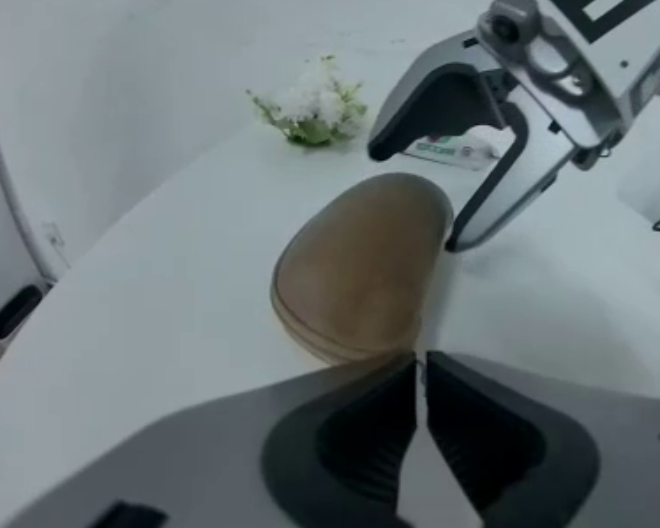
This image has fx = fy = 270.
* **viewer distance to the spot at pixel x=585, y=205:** 32.3 cm
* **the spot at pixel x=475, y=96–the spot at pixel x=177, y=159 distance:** 61.1 cm
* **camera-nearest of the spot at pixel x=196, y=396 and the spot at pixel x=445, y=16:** the spot at pixel x=196, y=396
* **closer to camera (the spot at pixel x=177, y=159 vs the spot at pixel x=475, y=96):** the spot at pixel x=475, y=96
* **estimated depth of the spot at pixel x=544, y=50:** 7.3 cm
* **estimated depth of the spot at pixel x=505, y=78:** 10.6 cm
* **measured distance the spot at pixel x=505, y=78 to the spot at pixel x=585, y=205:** 41.7 cm
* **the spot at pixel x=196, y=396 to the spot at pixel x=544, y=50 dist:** 24.4 cm
